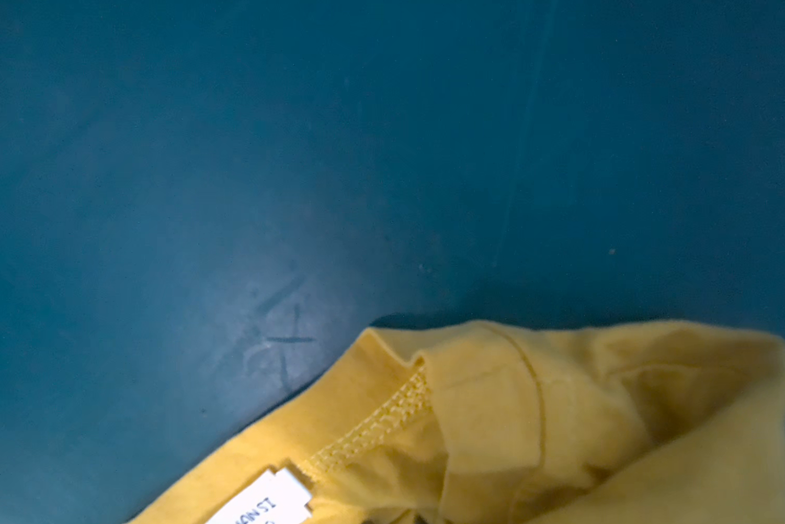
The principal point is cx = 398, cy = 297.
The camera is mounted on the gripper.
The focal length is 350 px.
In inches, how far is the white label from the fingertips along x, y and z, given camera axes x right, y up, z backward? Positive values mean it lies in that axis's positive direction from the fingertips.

(-1.4, 0.0, -0.1)

